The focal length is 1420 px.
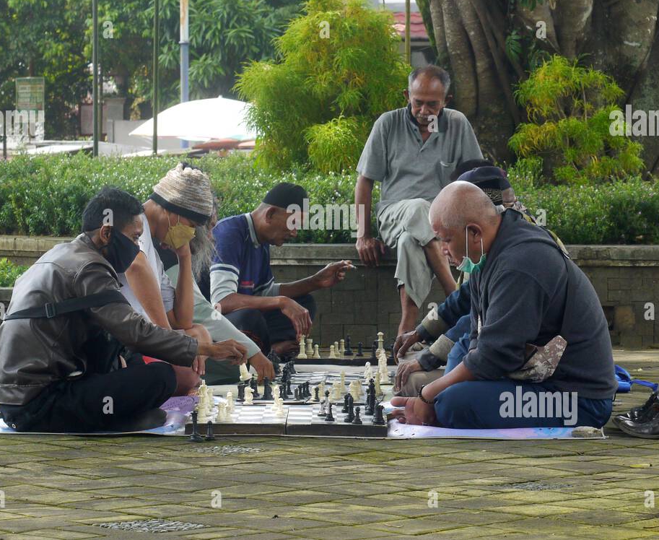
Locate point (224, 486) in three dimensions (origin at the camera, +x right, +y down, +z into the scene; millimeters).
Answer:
(-433, 891, 5835)

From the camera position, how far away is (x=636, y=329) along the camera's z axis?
37.9 feet

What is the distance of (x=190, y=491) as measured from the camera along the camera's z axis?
5721 millimetres

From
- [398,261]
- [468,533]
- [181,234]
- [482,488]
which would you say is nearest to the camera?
[468,533]

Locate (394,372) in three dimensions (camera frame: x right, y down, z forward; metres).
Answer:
(0.43, 0.67, 9.29)

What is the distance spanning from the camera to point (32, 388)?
7043 mm

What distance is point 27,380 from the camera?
22.9 ft

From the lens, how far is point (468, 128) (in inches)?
415

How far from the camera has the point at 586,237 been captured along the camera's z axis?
468 inches

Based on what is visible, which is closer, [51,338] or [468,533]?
[468,533]

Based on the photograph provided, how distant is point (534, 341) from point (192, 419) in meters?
1.76

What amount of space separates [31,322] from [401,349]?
255 centimetres

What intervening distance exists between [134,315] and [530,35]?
295 inches

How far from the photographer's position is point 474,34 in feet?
44.2

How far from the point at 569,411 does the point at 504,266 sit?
0.88m

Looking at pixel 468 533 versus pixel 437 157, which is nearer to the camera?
pixel 468 533

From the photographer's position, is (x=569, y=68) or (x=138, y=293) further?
(x=569, y=68)

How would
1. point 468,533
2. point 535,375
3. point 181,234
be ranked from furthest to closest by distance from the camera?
point 181,234 > point 535,375 > point 468,533

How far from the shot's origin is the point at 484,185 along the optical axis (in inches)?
303

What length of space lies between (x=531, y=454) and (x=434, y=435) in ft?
2.11

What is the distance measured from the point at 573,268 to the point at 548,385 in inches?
23.3

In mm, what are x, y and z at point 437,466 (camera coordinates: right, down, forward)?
(479, 875, 6325)

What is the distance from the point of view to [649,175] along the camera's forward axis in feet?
45.8
